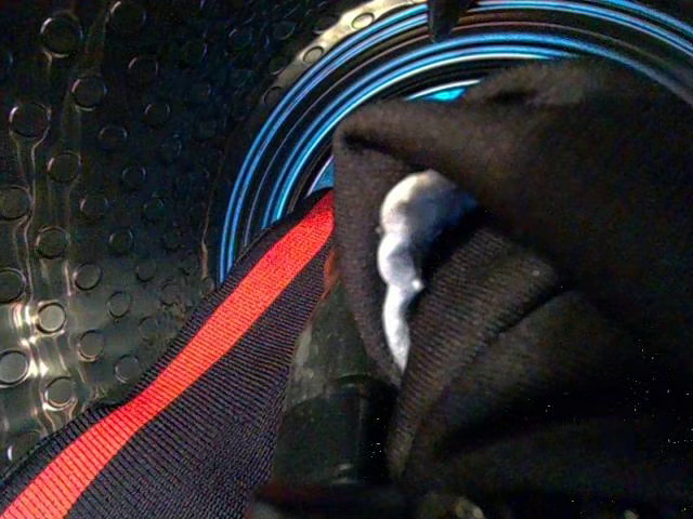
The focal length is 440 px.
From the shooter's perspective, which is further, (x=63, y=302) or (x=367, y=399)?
(x=63, y=302)

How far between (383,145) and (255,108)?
1.511 ft

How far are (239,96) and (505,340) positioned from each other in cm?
46.4

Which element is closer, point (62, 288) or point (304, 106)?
point (62, 288)

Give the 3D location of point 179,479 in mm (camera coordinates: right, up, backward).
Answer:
(-32, -43, -83)

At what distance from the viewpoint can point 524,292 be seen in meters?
0.06

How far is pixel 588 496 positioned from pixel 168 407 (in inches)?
3.11

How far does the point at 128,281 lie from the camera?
378 mm

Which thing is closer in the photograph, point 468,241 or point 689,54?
point 468,241

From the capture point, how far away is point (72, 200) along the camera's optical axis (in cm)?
33.3

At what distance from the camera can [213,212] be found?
488 mm

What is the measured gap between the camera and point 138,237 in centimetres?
38.7

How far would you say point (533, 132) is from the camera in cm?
6.7

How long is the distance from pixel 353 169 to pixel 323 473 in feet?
0.15

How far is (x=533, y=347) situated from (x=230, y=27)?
0.44 metres

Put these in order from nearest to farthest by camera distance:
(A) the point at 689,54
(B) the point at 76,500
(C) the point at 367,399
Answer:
1. (C) the point at 367,399
2. (B) the point at 76,500
3. (A) the point at 689,54

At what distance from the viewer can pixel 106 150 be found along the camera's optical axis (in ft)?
1.13

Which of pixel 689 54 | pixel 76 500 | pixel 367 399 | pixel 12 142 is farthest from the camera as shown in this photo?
pixel 689 54

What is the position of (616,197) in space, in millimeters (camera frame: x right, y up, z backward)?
(38, 8, -62)

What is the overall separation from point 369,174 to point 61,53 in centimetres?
32.9

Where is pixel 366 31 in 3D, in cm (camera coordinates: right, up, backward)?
(2.2, 24.0, -47.0)

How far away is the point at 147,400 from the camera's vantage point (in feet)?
0.31

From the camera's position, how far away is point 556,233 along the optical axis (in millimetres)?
65
